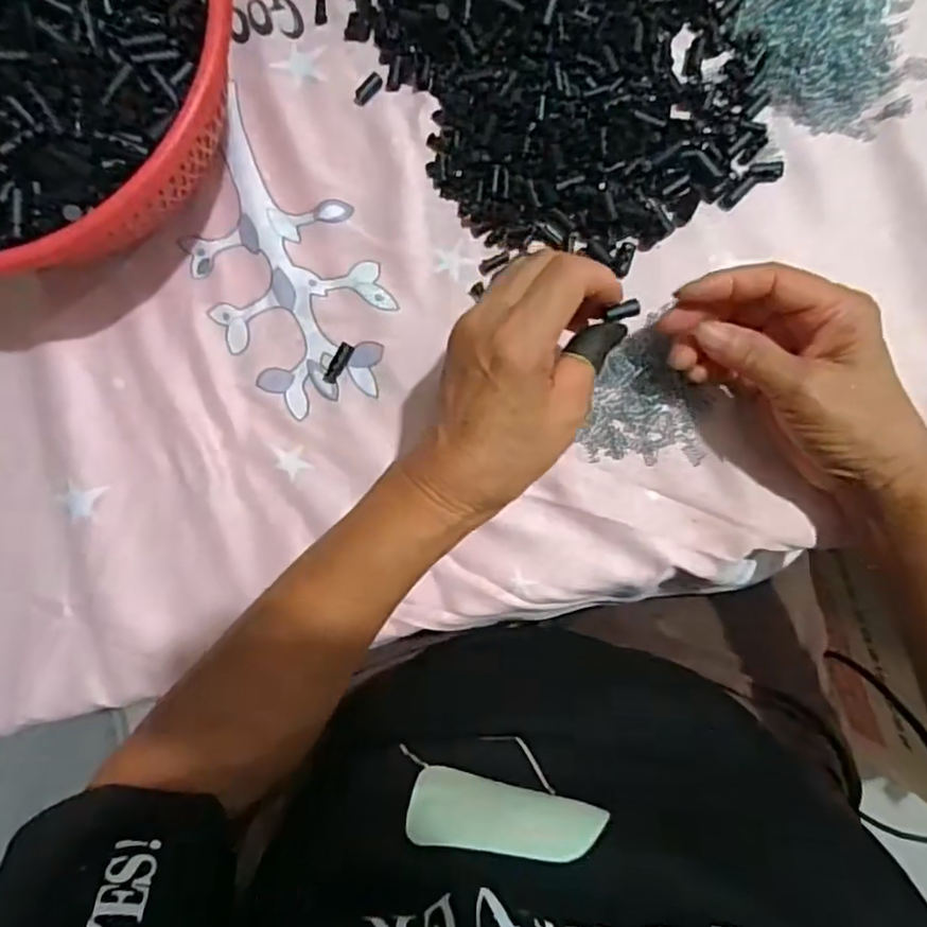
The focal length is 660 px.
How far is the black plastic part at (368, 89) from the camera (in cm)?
42.2
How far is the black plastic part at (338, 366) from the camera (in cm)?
41.2
